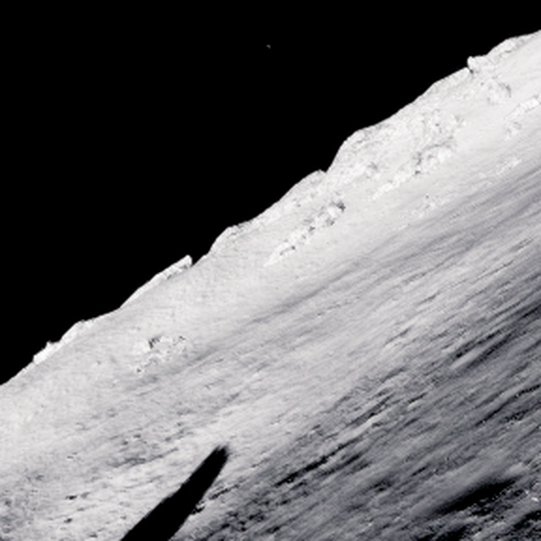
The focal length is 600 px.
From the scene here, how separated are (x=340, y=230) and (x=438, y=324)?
49276mm

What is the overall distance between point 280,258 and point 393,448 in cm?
6277

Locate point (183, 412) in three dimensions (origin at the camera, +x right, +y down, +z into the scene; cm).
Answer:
(-608, 978, 4324)

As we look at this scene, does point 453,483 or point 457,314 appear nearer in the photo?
point 453,483

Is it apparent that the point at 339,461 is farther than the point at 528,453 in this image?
Yes

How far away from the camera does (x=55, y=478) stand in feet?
148

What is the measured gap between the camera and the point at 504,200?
4428 cm

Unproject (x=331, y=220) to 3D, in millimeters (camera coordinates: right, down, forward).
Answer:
(7784, -6499, 75646)

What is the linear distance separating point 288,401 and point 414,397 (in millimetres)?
16733

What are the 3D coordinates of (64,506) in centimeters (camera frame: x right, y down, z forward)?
(-1259, 1430, 3843)

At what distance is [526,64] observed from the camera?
73.8m

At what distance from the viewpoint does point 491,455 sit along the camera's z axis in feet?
26.0

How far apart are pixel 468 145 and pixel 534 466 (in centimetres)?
6792

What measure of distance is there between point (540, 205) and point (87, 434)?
40930 mm

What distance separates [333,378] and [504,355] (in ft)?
57.1

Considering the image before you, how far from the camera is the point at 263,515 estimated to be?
16839 millimetres

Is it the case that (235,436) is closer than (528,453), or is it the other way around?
(528,453)

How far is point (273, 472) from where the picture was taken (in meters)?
22.5

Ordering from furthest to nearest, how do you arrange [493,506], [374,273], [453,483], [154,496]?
[374,273] → [154,496] → [453,483] → [493,506]

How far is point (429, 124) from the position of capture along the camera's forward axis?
251 ft

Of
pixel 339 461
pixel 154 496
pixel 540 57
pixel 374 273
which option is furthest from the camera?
pixel 540 57

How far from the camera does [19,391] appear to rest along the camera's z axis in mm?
77932

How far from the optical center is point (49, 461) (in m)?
51.4
